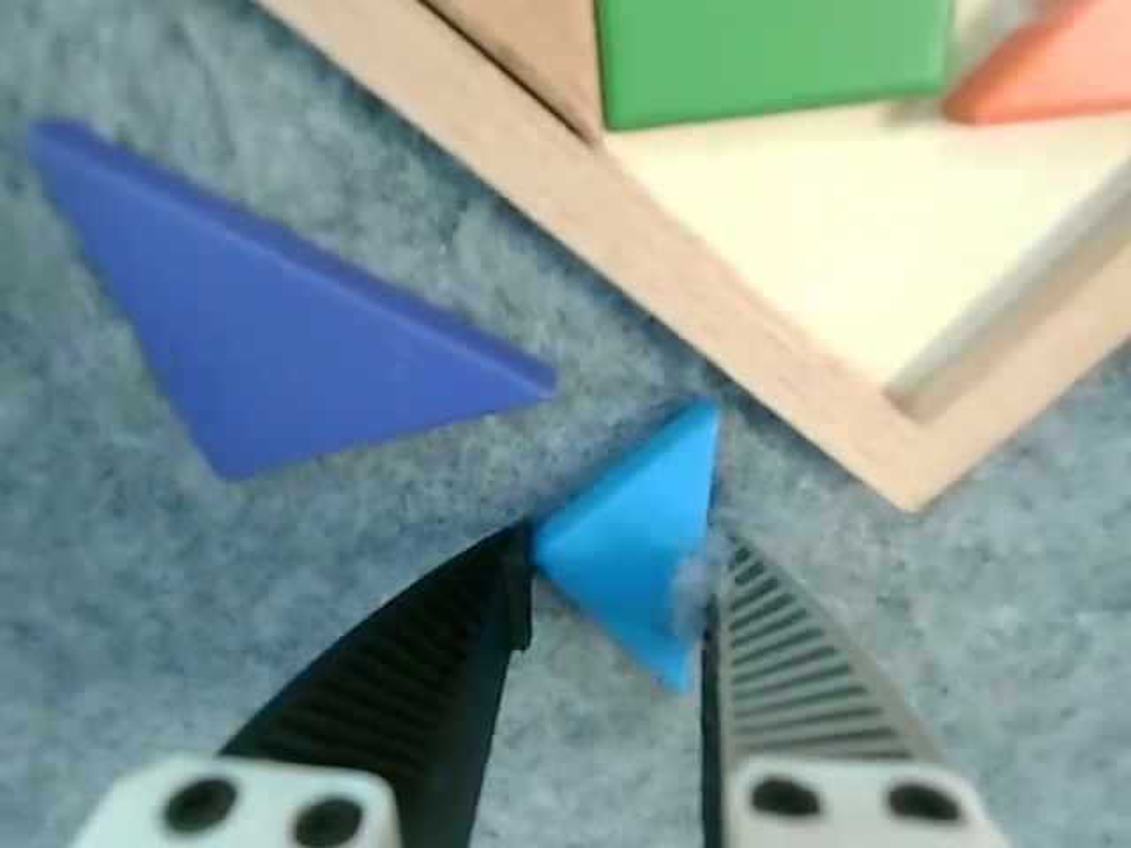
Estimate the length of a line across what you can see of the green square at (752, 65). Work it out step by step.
Physical span ≈ 3.5 cm
Edge pixels: (599, 65), (951, 65)
Span in pixels = 951 - 599 = 352 px
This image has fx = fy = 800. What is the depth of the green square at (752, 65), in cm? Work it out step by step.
Depth = focal length · physical span / span in pixels = 800 · 3.5 / 352 = 8.0 cm
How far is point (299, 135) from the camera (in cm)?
9.6
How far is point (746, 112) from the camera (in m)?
0.08
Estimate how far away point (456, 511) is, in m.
0.12
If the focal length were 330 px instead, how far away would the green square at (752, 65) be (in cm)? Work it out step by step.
Depth = focal length · physical span / span in pixels = 330 · 3.5 / 352 = 3.3 cm
